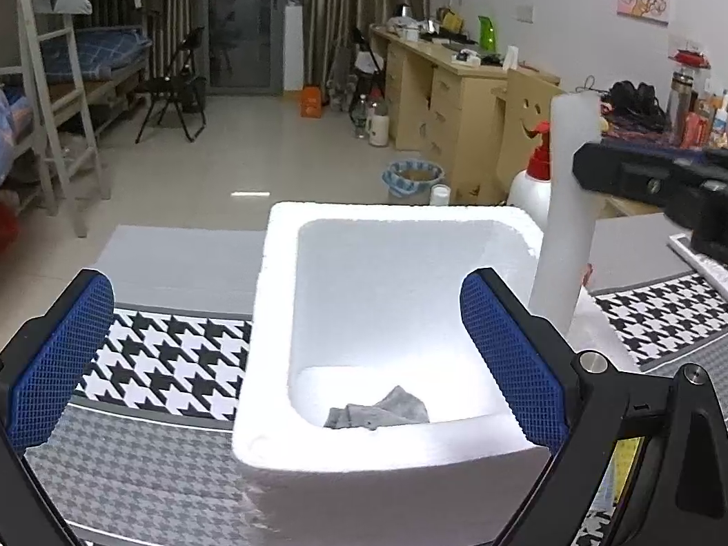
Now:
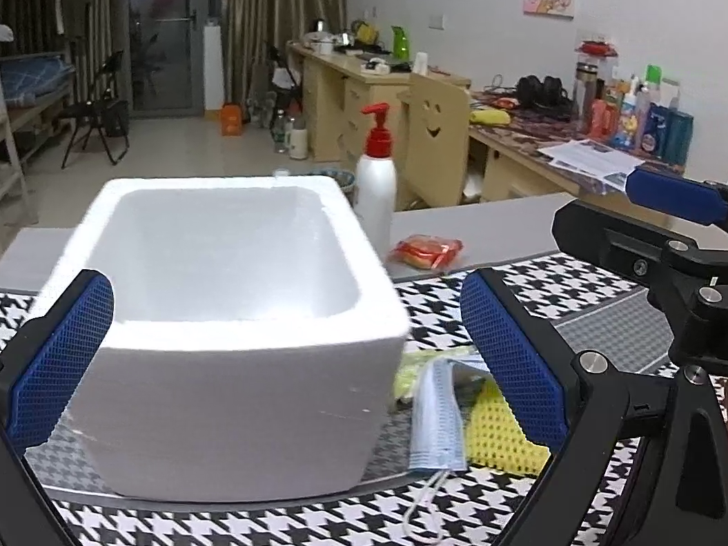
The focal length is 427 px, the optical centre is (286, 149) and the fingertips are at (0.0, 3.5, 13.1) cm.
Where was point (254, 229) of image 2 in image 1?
[436, 265]
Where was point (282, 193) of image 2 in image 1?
[475, 227]
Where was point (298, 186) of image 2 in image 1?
[494, 220]
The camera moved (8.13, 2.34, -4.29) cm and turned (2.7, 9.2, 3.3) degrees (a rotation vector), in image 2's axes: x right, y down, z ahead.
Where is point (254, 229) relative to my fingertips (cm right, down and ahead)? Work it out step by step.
Same point in image 1: (436, 265)
Lens distortion: small
Without the rotation = (436, 265) rotated by (-2.7, -9.2, -3.3) degrees = (371, 275)
Disparity in x = 371 - 254 = 117 px
Pixels from centre = 371 - 286 = 85 px
Depth = (focal length * move right - pixels from centre * move ahead) / disparity = (427 * 8.13 - 85 * (-4.29)) / 117 = (3471.51 - (-364.65)) / 117 = 3836.16 / 117 = 32.8 cm
Right of the camera = (x - centre x) * depth / focal length = (254 - 286) * 32.8 / 427 = -2.5 cm
Down from the camera = (y - centre y) * depth / focal length = (229 - 149) * 32.8 / 427 = 6.1 cm
Offset = (right, down, depth) - fingertips = (-2.5, 6.1, 32.8) - (0.0, 3.5, 13.1) = (-2.5, 2.6, 19.7) cm
Between the fingers? no
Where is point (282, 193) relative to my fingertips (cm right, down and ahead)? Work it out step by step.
Same point in image 1: (475, 227)
Lens distortion: too large to triangulate
Depth ≈ 31.5 cm
Right of the camera = (x - centre x) * depth / focal length = (282 - 286) * 31.5 / 427 = -0.3 cm
Down from the camera = (y - centre y) * depth / focal length = (193 - 149) * 31.5 / 427 = 3.2 cm
Offset = (right, down, depth) - fingertips = (-0.3, 3.2, 31.5) - (0.0, 3.5, 13.1) = (-0.3, -0.3, 18.4) cm
Between the fingers? no
